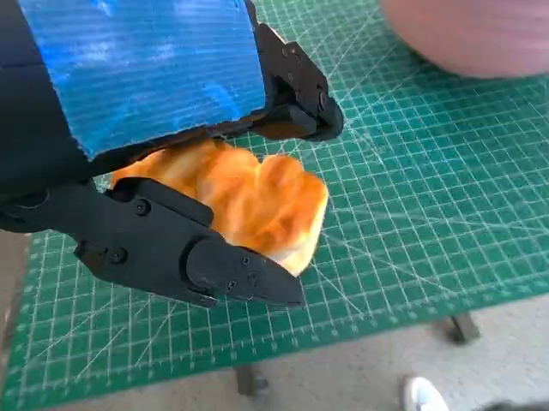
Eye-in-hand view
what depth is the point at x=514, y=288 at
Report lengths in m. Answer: 0.167 metres.
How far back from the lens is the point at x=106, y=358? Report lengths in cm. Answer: 15.7 centimetres.
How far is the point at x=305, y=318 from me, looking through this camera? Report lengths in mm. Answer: 163 millimetres.
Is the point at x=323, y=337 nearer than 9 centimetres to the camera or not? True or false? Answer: False.
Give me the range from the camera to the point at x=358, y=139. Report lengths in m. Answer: 0.223 metres.
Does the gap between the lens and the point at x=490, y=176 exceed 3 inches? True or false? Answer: True.
